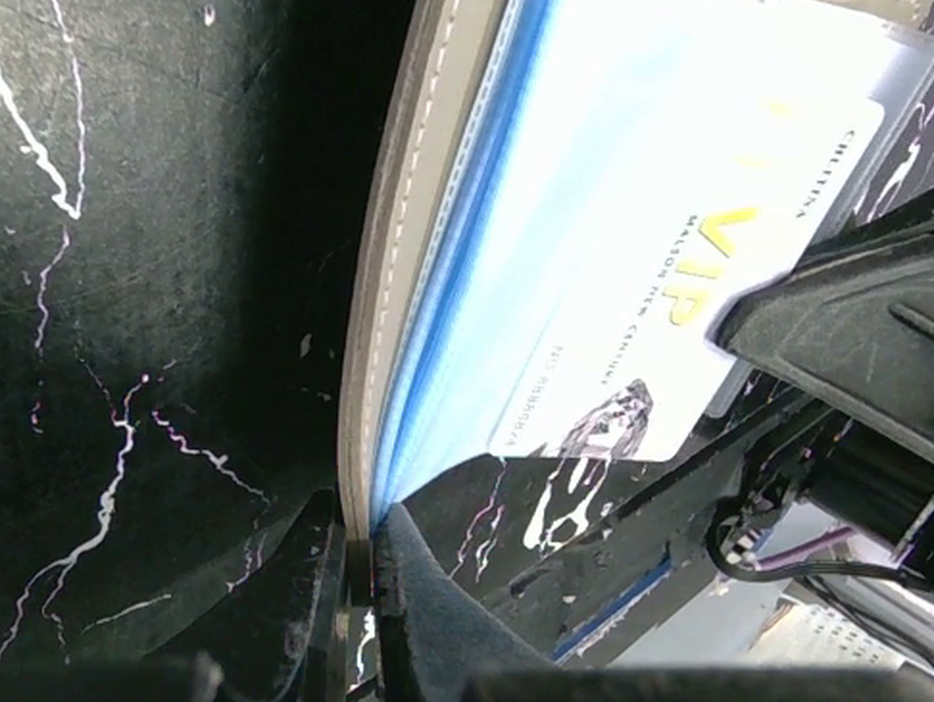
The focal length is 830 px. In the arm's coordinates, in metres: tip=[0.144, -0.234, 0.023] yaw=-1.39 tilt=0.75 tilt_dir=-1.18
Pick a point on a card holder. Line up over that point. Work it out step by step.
Card holder: at (546, 14)
Going straight down, the gripper lands at: (321, 480)
Error right in the picture ≈ 0.022 m
Error up in the picture ≈ 0.081 m
Picture right, in the arm's axes = (cos(yaw), sin(yaw)) = (cos(-1.39), sin(-1.39)) = (0.180, -0.984)
Picture up, in the arm's axes = (-sin(yaw), cos(yaw)) = (0.984, 0.180)
Move = error right * picture right + error up * picture up = 0.022 * (0.180, -0.984) + 0.081 * (0.984, 0.180) = (0.084, -0.007) m
New position = tip + move = (0.144, -0.234) + (0.084, -0.007) = (0.228, -0.241) m
Distance to move = sqrt(0.084^2 + (-0.007)^2) = 0.084 m
Lined up already (within 0.02 m)? 0.084 >= 0.02, so no
